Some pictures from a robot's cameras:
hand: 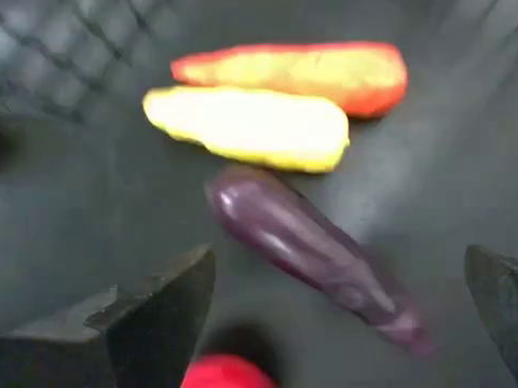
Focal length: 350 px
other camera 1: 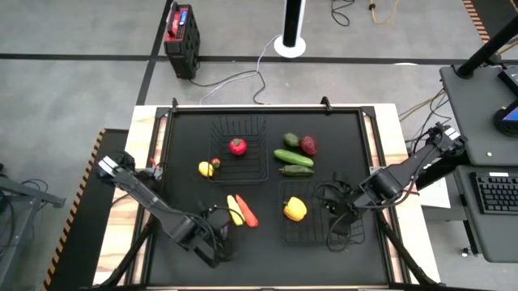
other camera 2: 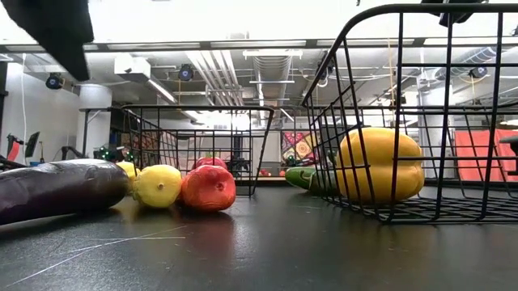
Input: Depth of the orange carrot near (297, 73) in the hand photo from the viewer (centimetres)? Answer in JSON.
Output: {"answer_cm": 19.8}
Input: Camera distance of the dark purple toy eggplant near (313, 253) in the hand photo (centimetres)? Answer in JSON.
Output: {"answer_cm": 18.1}
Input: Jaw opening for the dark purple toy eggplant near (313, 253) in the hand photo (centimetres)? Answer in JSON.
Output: {"answer_cm": 3.6}
